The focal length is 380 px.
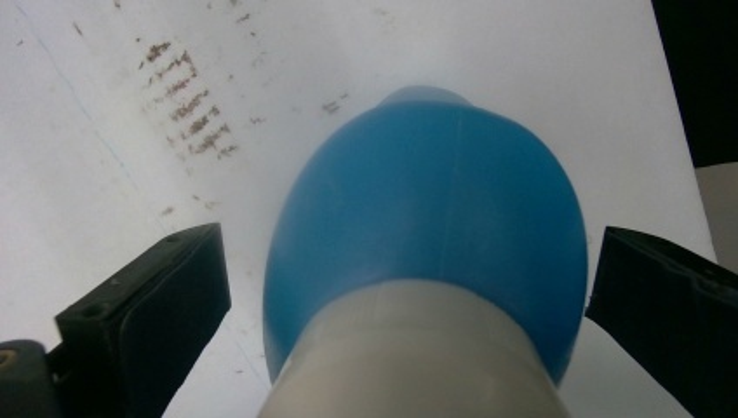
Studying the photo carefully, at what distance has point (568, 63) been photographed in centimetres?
18.9

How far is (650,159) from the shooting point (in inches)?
7.78

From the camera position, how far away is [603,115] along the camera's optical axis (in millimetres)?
194

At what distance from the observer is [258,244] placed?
0.240m

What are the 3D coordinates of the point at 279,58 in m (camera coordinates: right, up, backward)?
(-0.049, 0.082, -0.205)

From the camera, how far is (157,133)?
226 millimetres

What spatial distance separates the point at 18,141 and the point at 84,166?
0.045m

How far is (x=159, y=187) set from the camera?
236 mm

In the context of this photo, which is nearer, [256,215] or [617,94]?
[617,94]

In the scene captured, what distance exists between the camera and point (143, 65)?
0.704ft

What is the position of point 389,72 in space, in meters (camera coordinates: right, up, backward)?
(0.010, 0.073, -0.200)

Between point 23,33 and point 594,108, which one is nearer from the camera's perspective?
point 594,108

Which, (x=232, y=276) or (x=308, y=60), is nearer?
(x=308, y=60)

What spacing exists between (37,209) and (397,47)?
0.259 m

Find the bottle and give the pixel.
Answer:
(427,227)

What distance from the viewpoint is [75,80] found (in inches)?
8.75

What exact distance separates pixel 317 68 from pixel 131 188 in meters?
0.143

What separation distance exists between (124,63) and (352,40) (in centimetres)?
13.3
